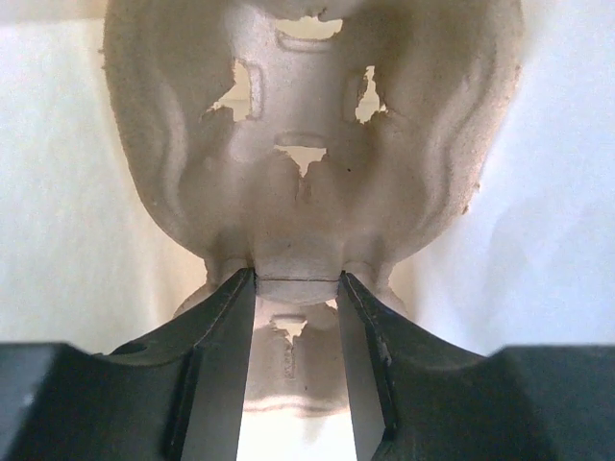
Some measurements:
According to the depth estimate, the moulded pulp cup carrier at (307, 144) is 13.7 cm from the camera.
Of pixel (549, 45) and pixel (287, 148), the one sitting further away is pixel (549, 45).
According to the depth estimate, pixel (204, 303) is 10.5 cm from the camera.
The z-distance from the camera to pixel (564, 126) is 24.4 cm.
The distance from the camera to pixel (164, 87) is 9.4 cm.
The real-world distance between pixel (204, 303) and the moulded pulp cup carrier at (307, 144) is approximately 6.7 cm.
